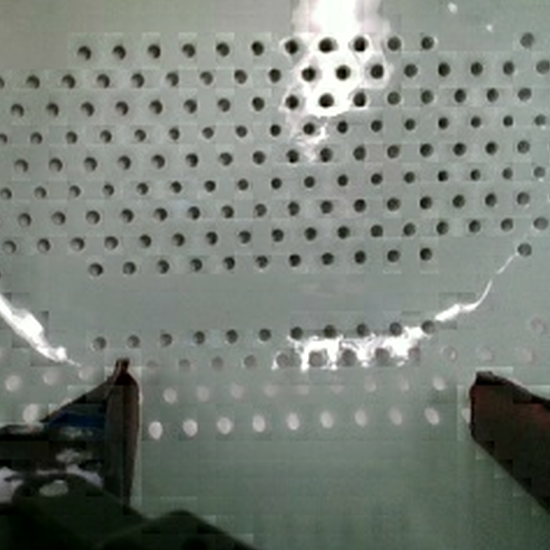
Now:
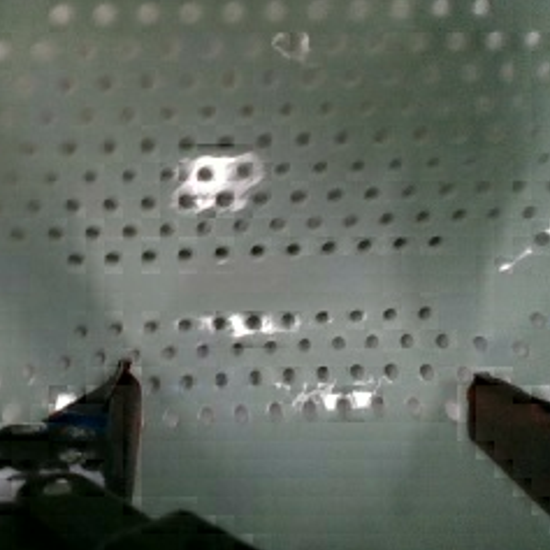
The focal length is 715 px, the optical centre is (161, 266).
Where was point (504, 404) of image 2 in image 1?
on the gripper
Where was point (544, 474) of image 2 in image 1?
on the gripper
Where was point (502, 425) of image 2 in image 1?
on the gripper
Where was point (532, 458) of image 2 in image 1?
on the gripper
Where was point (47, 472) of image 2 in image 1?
on the gripper
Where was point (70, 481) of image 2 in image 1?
on the gripper
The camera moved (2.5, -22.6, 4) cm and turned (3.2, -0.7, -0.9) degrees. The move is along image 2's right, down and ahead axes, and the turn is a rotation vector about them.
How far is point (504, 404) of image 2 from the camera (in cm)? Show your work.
Match in image 1: it moves with the camera, so can't triangulate
Depth ≈ 15.4 cm
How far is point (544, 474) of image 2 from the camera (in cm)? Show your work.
Match in image 1: it moves with the camera, so can't triangulate
Depth ≈ 14.1 cm
